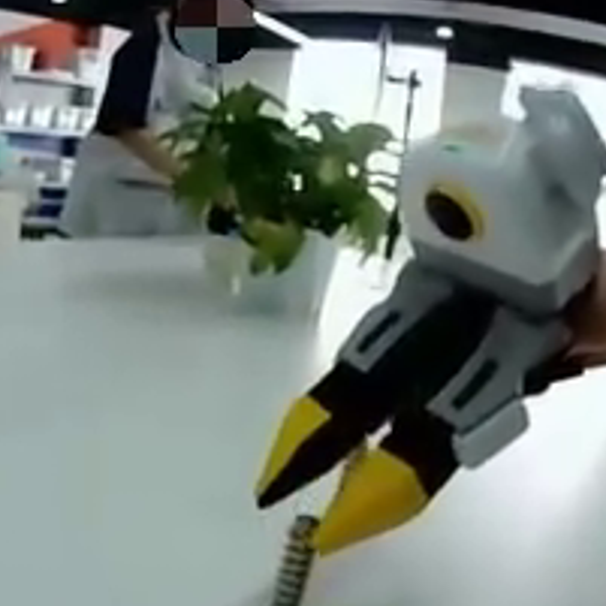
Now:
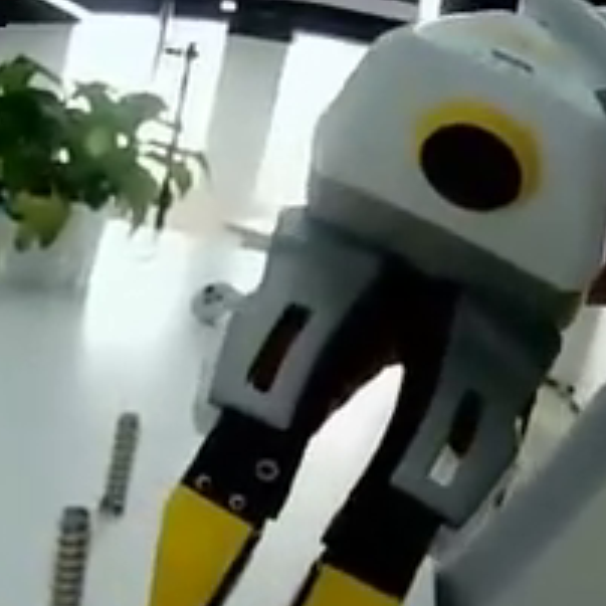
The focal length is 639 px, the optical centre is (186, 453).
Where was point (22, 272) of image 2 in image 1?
[256, 295]
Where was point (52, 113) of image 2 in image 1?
[284, 140]
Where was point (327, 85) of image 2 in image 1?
hidden
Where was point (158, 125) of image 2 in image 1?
[386, 155]
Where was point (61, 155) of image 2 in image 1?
[294, 182]
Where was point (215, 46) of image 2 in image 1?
[436, 74]
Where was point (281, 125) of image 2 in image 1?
hidden
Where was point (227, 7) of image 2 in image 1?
[443, 34]
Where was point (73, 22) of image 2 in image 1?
[293, 49]
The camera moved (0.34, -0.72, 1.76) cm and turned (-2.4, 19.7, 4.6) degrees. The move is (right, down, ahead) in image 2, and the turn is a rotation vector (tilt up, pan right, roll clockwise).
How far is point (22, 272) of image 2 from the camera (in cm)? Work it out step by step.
In image 1: (256, 295)
Lens distortion: too large to triangulate
Estimated depth ≈ 85.4 cm
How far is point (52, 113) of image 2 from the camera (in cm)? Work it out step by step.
In image 1: (284, 140)
Lens distortion: too large to triangulate
Estimated depth ≈ 73.8 cm
